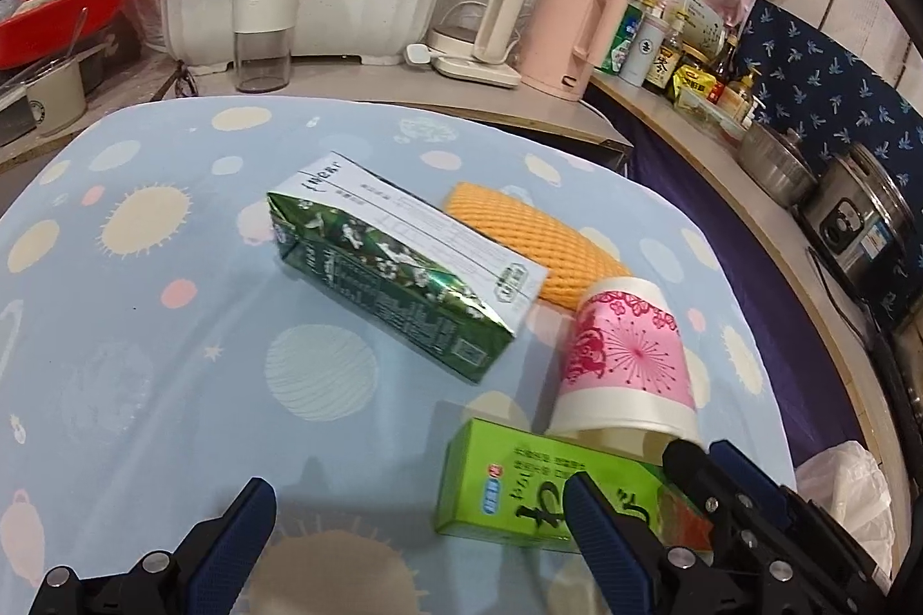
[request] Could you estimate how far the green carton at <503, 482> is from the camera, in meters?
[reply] 0.129 meters
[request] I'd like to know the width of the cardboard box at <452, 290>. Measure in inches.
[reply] 2.1 inches
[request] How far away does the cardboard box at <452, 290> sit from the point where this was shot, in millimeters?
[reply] 146 millimeters
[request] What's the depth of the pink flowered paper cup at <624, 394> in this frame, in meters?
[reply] 0.136 meters
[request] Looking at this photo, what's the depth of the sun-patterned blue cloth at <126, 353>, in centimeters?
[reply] 14.8 centimeters
